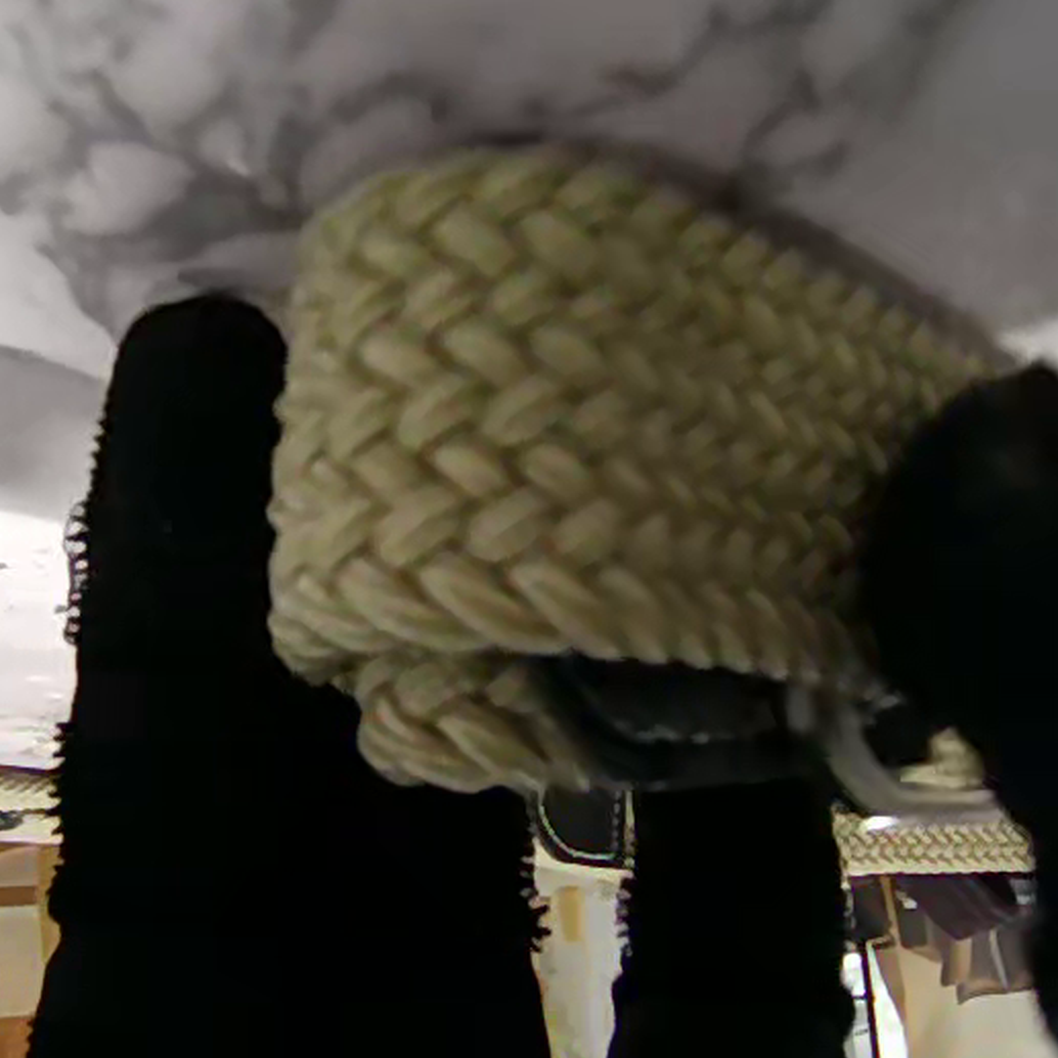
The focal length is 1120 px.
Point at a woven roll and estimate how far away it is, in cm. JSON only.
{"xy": [614, 389], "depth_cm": 7.1}
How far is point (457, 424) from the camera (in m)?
0.070
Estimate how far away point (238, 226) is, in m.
0.084
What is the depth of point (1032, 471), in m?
0.071
